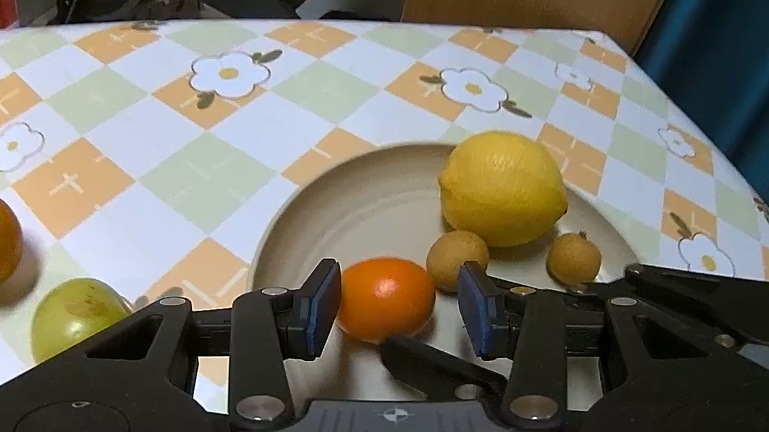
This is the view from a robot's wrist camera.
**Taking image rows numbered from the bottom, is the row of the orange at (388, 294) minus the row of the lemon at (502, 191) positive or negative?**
Negative.

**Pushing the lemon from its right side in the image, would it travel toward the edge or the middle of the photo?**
The middle.

